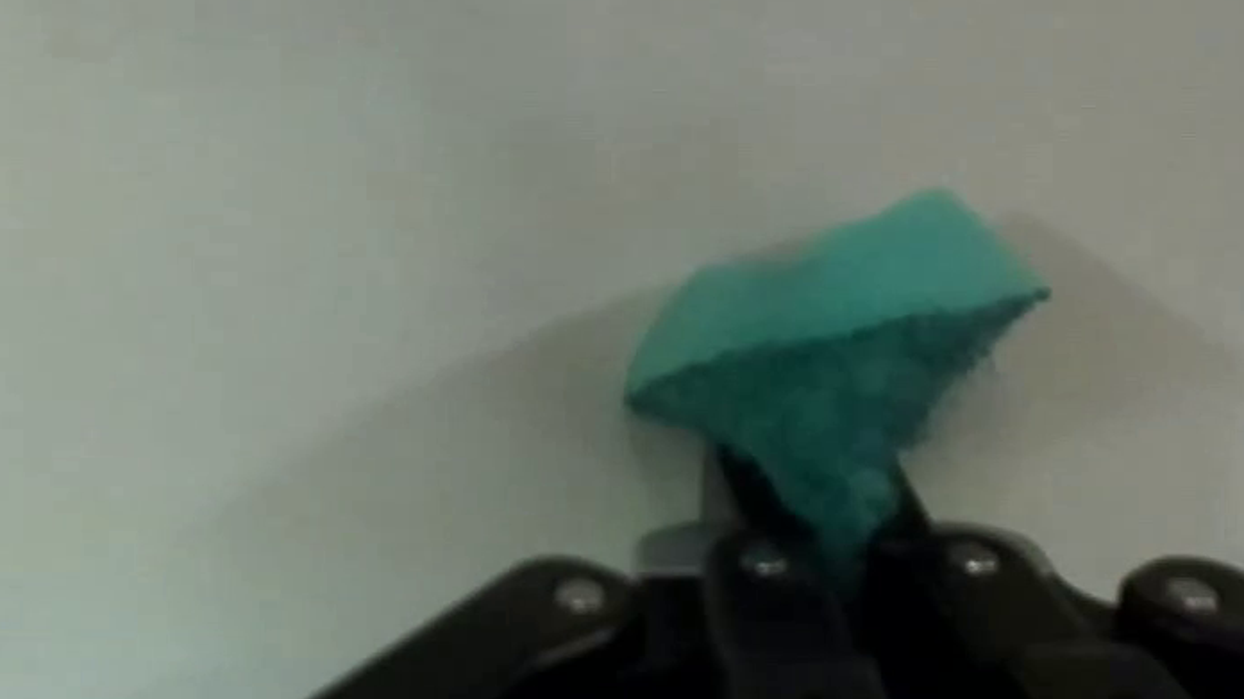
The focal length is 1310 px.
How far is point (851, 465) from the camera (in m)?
0.148
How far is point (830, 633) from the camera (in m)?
0.114
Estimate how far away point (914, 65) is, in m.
0.170
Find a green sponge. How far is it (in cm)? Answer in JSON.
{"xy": [842, 322], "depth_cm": 14.4}
